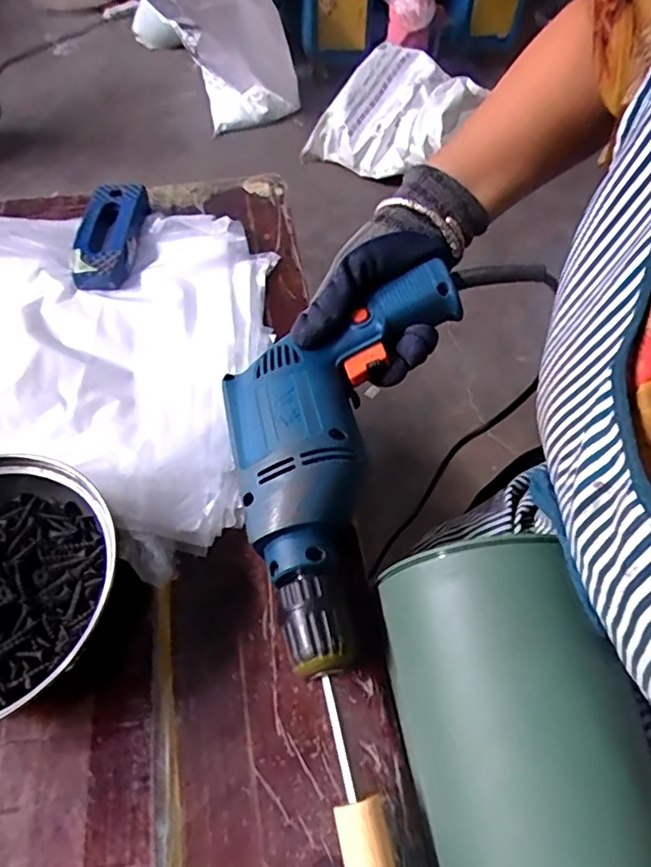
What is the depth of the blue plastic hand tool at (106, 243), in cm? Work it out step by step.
Opposite edges: (126, 184), (91, 290)
Physical size across the line of sight ≈ 10.7 cm
Apparent size = √((126 - 91)² + (290 - 184)²) = 112 px
Focal length ≈ 550 px
Depth = focal length × physical size / apparent size = 550 × 10.7 / 112 = 52.5 cm
